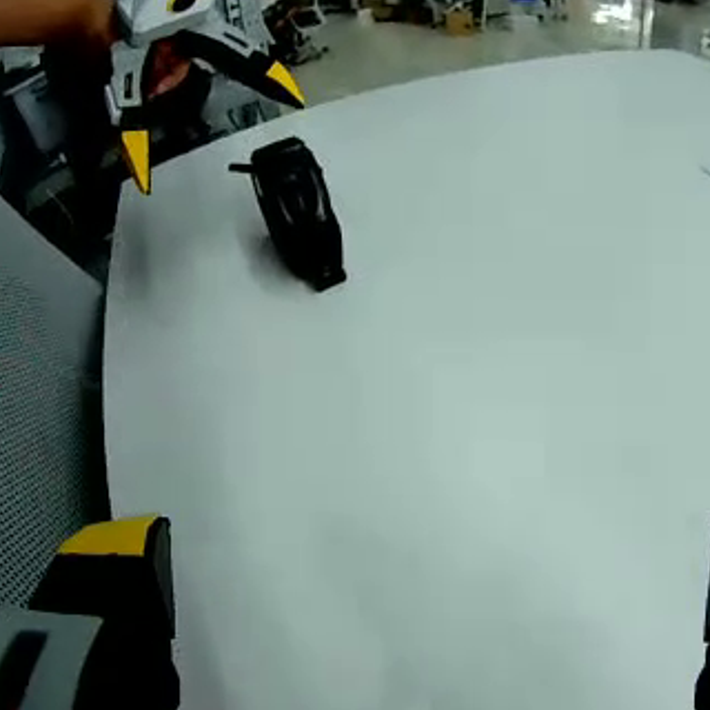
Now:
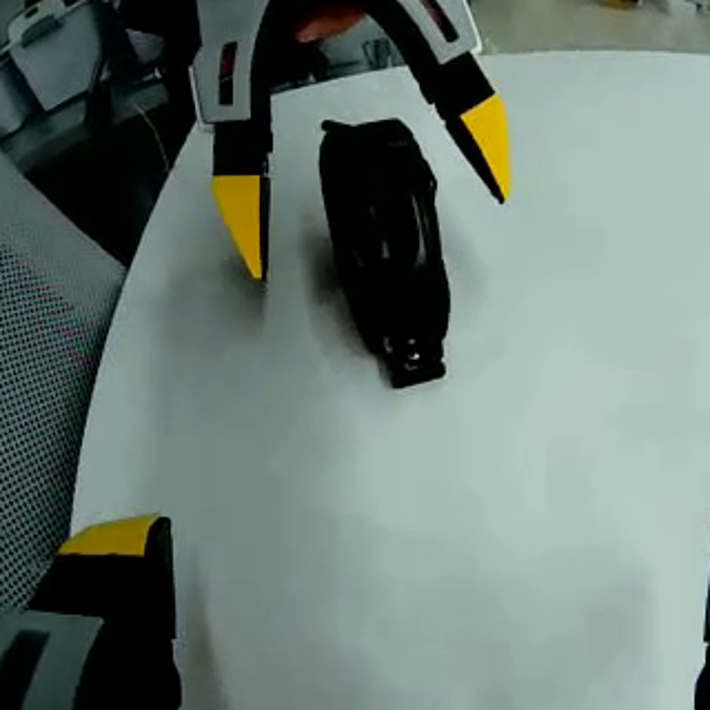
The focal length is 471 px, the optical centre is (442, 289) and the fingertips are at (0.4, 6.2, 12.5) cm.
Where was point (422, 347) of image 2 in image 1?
[334, 265]
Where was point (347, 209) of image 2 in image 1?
[274, 177]
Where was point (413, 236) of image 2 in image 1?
[315, 195]
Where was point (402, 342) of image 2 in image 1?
[319, 268]
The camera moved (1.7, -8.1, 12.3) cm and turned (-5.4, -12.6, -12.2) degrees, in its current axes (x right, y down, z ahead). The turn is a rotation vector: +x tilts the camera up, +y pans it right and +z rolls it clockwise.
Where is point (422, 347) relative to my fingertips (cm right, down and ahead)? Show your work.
Same point in image 1: (334, 265)
Lens distortion: small
Without the rotation = (334, 265) rotated by (5.4, 12.6, 12.2) degrees = (450, 210)
Parallax in y = 210 − 347 = -137 px
Pixels from centre = 210 − 289 = -79 px
Depth = (focal length × move down − pixels from centre × move ahead) ÷ parallax = (471 × (-8.1) − (-79) × 12.3) ÷ (-137) = (-3815.1 − (-971.7)) ÷ (-137) = -2843.4 ÷ (-137) = 20.8 cm
Right of the camera = (x − centre x) × depth ÷ focal length = (422 − 442) × 20.8 ÷ 471 = -0.9 cm
Down from the camera = (y − centre y) × depth ÷ focal length = (347 − 289) × 20.8 ÷ 471 = 2.6 cm
From the fingertips = (right, down, depth) − fingertips = (-0.9, 2.6, 20.8) − (0.4, 6.2, 12.5) = (-1.3, -3.6, 8.3) cm
Between the fingers? no
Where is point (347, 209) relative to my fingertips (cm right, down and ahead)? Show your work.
Same point in image 1: (274, 177)
Lens distortion: too large to triangulate
Estimated depth ≈ 19.1 cm
Right of the camera ≈ -4.0 cm
Down from the camera ≈ -3.3 cm
From the fingertips = (right, down, depth) − fingertips = (-4.0, -3.3, 19.1) − (0.4, 6.2, 12.5) = (-4.4, -9.5, 6.6) cm
Between the fingers? no
